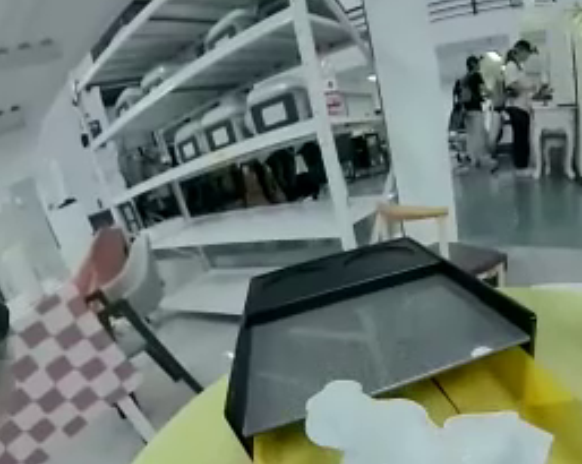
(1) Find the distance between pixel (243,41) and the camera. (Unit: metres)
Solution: 1.461 metres.
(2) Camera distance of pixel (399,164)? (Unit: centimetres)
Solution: 169.3 centimetres.
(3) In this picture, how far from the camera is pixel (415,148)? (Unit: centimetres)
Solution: 165.6 centimetres.
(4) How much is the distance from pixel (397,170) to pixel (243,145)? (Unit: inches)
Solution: 29.1 inches.
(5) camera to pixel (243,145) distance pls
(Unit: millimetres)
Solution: 1646 millimetres.
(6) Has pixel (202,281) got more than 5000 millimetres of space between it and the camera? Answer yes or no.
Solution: No.
